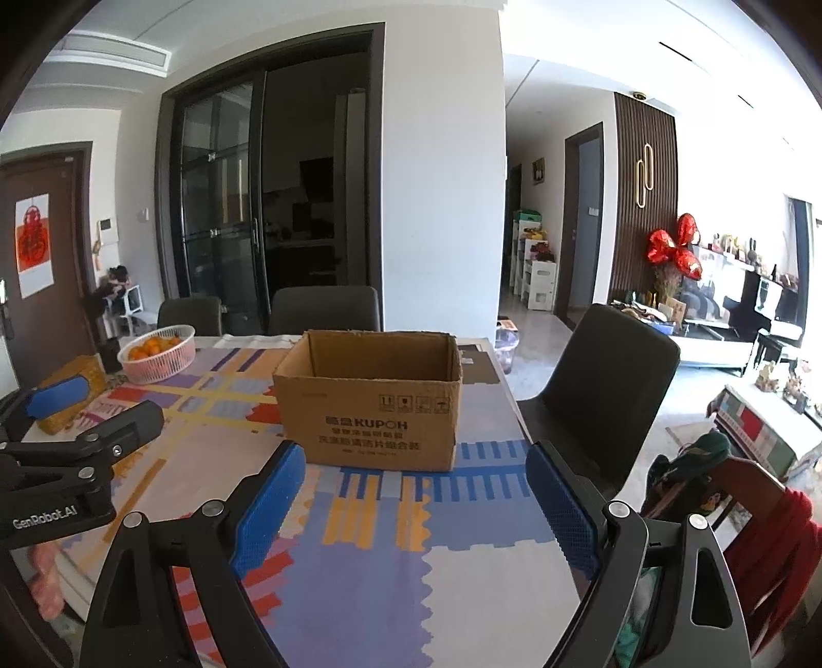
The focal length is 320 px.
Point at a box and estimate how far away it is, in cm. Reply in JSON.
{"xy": [366, 400], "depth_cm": 36.8}
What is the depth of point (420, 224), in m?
1.450
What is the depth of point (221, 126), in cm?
129.9
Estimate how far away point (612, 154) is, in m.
1.826
